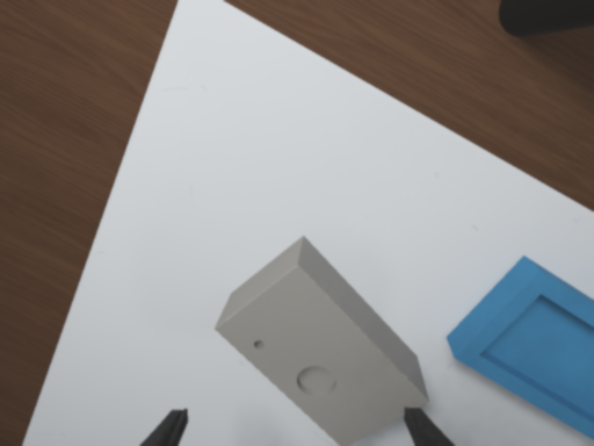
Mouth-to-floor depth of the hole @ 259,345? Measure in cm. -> 0.5 cm
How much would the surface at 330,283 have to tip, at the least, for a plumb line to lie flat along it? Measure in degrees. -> 0°
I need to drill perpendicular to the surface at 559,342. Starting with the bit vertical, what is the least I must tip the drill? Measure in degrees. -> 0°
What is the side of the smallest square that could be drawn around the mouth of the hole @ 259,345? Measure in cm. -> 0.5 cm
